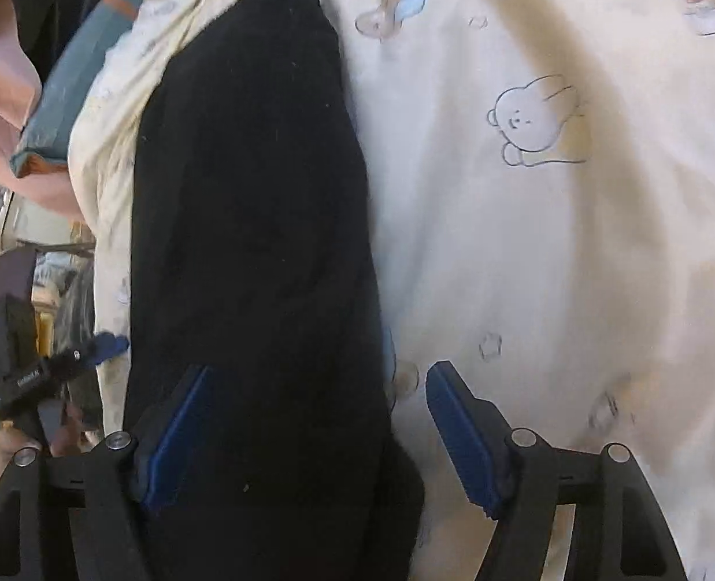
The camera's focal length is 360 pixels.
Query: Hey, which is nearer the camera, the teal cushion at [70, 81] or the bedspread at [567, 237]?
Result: the bedspread
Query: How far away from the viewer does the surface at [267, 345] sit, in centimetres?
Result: 15.8 cm
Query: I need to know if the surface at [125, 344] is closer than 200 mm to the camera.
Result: no
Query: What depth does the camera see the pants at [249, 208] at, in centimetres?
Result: 18.1 cm
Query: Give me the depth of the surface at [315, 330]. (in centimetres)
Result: 15.2 cm
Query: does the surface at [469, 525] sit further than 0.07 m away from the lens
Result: yes
